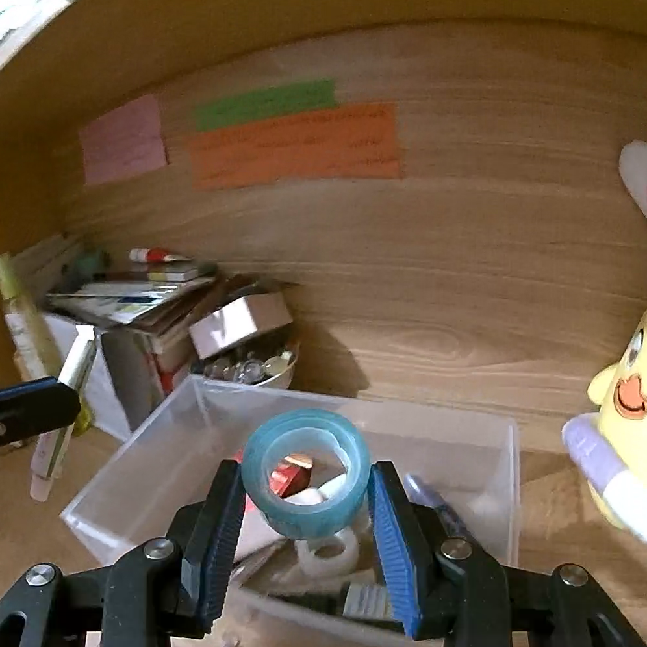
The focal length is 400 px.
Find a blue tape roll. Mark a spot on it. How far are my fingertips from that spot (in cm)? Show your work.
Where the fingertips would meet: at (306, 486), depth ≈ 12.9 cm
Blue tape roll: at (297, 431), depth ≈ 12.7 cm
Ahead = object depth − fingertip depth = 12.7 − 12.9 = -0.2 cm
Right of the fingertips ≈ -0.3 cm
Down from the fingertips ≈ -1.9 cm
Straight-line distance = √(ahead² + right² + down²) = √((-0.2)² + (-0.3)² + (-1.9)²) = 1.9 cm
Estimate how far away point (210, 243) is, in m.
0.401
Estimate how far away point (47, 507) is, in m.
0.316
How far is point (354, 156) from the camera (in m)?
0.293
